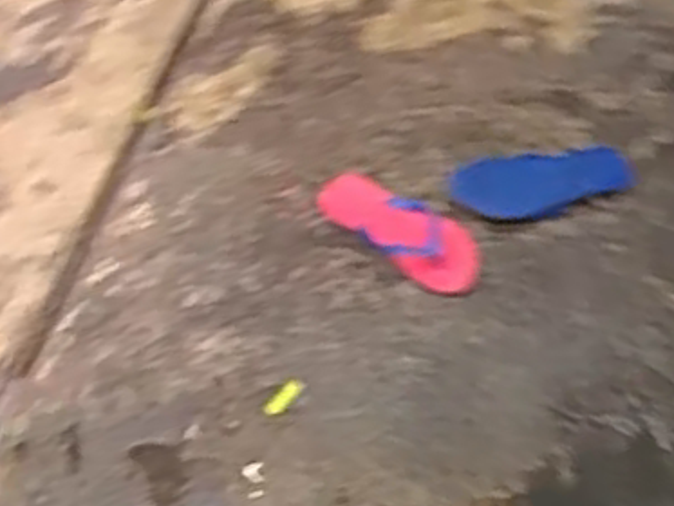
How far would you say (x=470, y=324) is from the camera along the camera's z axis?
68.48 inches

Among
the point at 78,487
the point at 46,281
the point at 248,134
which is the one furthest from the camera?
the point at 248,134

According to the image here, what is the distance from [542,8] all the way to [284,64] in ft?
1.81

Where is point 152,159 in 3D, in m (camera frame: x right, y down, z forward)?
(-0.333, -0.168, 2.044)

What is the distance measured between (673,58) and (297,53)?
737mm

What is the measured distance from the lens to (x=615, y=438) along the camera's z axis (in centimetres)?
161.0

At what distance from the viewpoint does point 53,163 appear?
2.04m

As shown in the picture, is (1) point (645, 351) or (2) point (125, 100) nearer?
(1) point (645, 351)

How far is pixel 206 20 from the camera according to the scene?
7.859 feet

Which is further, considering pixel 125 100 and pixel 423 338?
pixel 125 100

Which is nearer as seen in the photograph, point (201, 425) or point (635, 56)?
point (201, 425)

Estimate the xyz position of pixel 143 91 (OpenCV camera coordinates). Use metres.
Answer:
(-0.389, -0.325, 2.270)

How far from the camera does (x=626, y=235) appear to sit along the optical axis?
1.80 meters

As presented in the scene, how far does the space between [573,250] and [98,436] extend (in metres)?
0.79

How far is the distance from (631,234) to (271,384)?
2.040 ft

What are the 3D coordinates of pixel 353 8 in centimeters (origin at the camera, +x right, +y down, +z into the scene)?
(3.3, -49.5, 227.0)

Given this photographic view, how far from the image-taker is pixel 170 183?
6.581 feet

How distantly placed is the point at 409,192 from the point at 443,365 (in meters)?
0.36

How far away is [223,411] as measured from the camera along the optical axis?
1668mm

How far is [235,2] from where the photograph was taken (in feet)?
7.96

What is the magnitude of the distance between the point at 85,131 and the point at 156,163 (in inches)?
5.87

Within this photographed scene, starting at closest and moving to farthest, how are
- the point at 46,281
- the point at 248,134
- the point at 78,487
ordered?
the point at 78,487, the point at 46,281, the point at 248,134

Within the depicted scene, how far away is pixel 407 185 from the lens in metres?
1.96
